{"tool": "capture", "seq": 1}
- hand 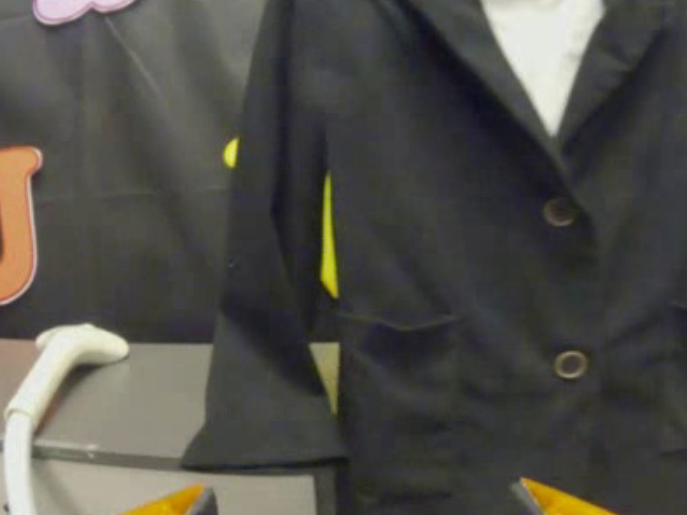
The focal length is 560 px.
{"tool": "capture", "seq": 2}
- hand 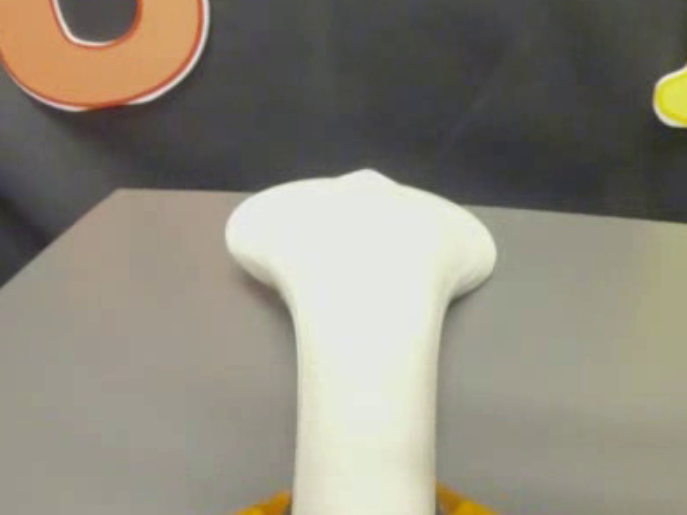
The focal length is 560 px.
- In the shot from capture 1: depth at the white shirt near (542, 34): 40 cm
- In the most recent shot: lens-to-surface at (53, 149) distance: 47 cm
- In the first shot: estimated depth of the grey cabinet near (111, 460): 39 cm
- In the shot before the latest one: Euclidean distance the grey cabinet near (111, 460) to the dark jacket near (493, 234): 35 cm
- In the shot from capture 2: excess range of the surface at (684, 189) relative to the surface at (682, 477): 28 cm
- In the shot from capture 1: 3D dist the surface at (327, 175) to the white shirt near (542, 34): 22 cm
